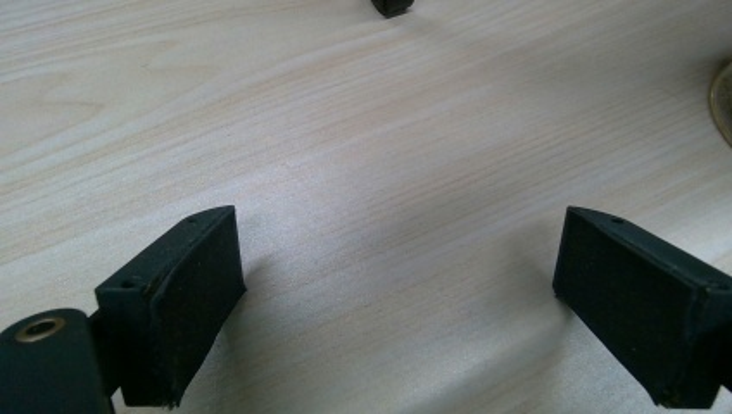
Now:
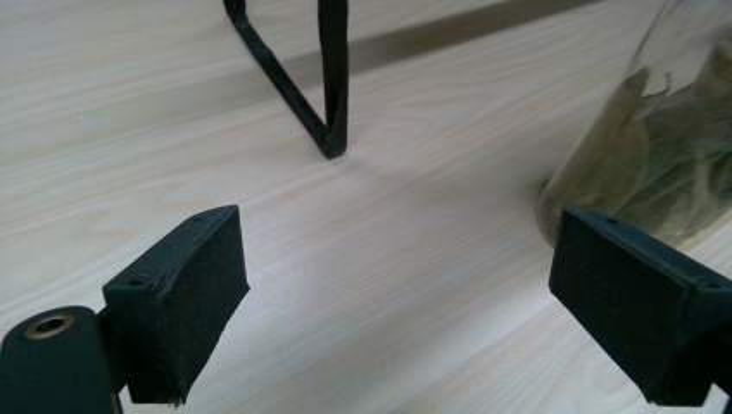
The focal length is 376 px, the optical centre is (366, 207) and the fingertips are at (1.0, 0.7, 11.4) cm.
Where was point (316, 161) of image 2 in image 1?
[368, 19]
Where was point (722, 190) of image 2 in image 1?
out of view
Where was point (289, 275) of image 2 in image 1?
[325, 172]
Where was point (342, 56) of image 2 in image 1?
out of view
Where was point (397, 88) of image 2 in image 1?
out of view
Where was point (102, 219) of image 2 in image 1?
[63, 85]
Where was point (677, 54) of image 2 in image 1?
out of view
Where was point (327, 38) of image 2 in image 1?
out of view
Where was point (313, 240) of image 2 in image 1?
[362, 125]
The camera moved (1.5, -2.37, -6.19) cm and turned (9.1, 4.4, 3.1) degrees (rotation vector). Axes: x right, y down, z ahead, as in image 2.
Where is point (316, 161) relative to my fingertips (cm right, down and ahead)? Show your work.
In image 1: (368, 19)
Lens distortion: small
With the camera's turn undone = (368, 19) rotated by (-9.1, -4.4, -3.1) degrees = (332, 89)
Parallax in y = 89 - 161 = -72 px
Pixels from centre = 89 - 207 = -118 px
Depth = (focal length × move down - pixels from centre × move ahead) / parallax = (376 × (-2.37) - (-118) × (-6.19)) / (-72) = (-891.12 - 730.42) / (-72) = -1621.54 / (-72) = 22.5 cm
Right of the camera = (x - centre x) × depth / focal length = (316 - 366) × 22.5 / 376 = -3.0 cm
Down from the camera = (y - centre y) × depth / focal length = (161 - 207) × 22.5 / 376 = -2.8 cm
From the fingertips = (right, down, depth) - fingertips = (-3.0, -2.8, 22.5) - (1.0, 0.7, 11.4) = (-4.0, -3.5, 11.1) cm
Between the fingers? no
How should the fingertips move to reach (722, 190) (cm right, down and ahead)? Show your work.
In image 1: out of view, so can't triangulate
Depth by eye ≈ 12.9 cm
Right of the camera = (x - centre x) × depth / focal length = (722 - 366) × 12.9 / 376 = 12.2 cm
Down from the camera = (y - centre y) × depth / focal length = (190 - 207) × 12.9 / 376 = -0.6 cm
From the fingertips = (right, down, depth) - fingertips = (12.2, -0.6, 12.9) - (1.0, 0.7, 11.4) = (11.2, -1.3, 1.5) cm
Between the fingers? no
